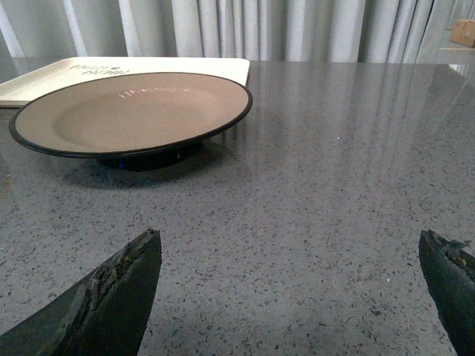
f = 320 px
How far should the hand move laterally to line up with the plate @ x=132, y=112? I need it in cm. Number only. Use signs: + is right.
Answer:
-15.9
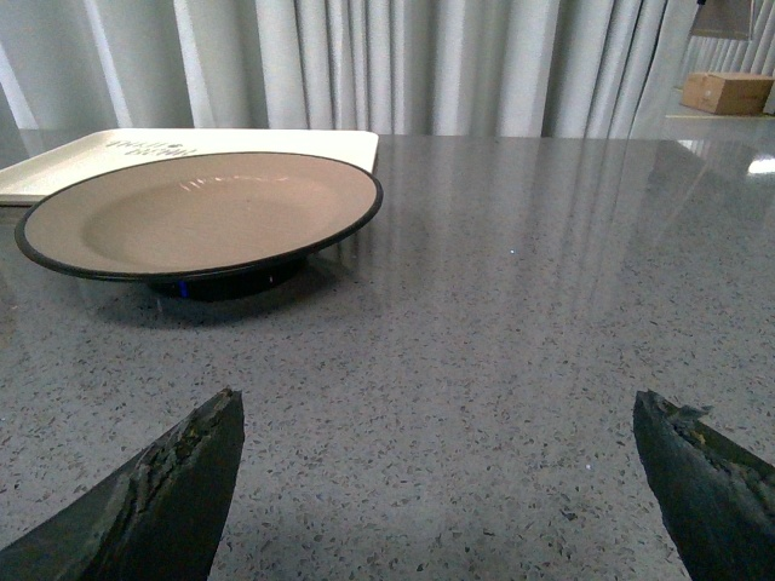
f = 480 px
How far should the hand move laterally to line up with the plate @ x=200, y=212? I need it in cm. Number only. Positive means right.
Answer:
-15.9
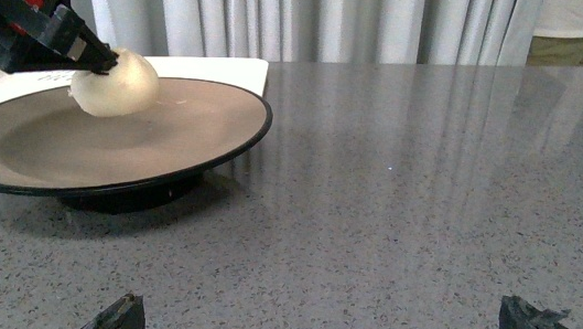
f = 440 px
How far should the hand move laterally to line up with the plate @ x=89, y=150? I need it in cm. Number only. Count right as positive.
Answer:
-16.4
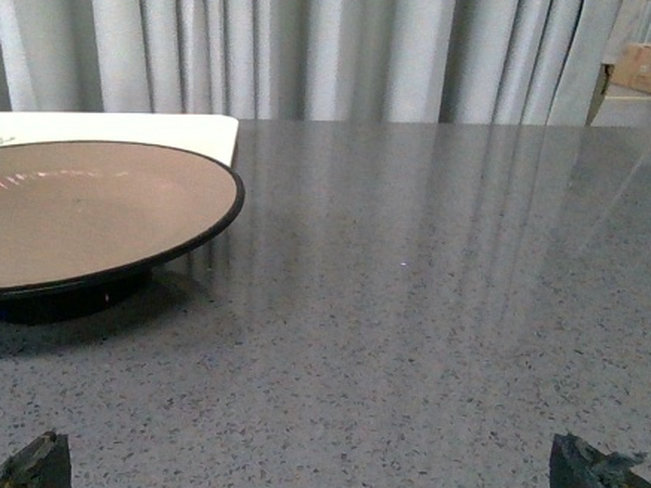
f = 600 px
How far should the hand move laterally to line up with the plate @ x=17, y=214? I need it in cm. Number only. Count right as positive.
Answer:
-15.9
